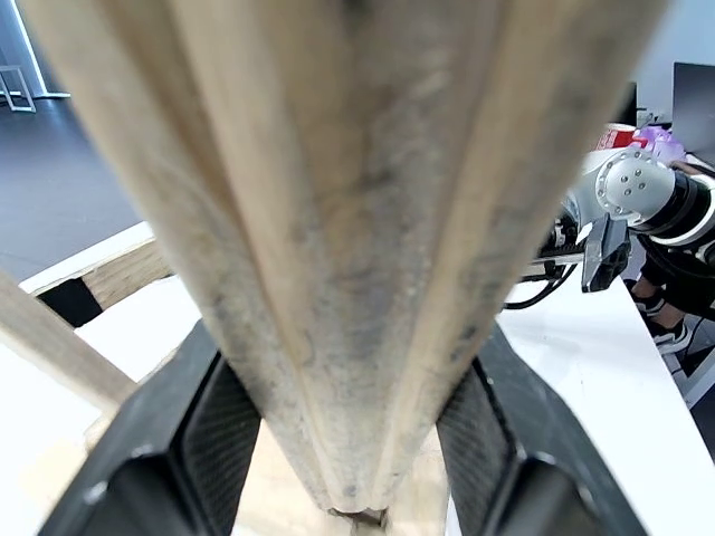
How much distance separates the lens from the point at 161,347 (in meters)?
0.320

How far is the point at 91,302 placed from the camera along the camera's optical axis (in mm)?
177

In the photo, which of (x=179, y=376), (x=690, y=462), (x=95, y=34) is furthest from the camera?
(x=690, y=462)

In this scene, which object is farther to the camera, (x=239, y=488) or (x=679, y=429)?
(x=679, y=429)

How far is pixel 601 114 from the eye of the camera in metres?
0.038

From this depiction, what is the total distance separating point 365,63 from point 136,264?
0.686 feet

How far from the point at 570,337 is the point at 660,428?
3.89 inches

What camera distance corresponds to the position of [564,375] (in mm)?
298

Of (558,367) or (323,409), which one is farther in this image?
(558,367)

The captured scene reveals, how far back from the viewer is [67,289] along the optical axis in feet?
0.548

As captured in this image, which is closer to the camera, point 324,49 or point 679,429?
point 324,49

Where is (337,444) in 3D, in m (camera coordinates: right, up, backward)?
(-0.005, -0.038, -0.080)

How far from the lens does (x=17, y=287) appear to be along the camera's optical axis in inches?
5.47

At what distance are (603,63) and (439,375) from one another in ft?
0.163

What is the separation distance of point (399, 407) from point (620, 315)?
0.403m

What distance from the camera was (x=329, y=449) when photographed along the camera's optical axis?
0.082 m

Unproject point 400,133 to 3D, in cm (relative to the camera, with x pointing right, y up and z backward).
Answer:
(0.5, 1.7, -3.8)

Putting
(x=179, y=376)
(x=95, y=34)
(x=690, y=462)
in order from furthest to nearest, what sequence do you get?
(x=690, y=462)
(x=179, y=376)
(x=95, y=34)

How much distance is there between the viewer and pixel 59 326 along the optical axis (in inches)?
6.05

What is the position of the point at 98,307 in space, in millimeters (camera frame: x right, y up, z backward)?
(-138, -12, -181)

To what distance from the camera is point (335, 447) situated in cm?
8.1

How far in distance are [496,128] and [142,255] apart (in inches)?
8.55

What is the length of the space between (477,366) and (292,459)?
5.8 centimetres
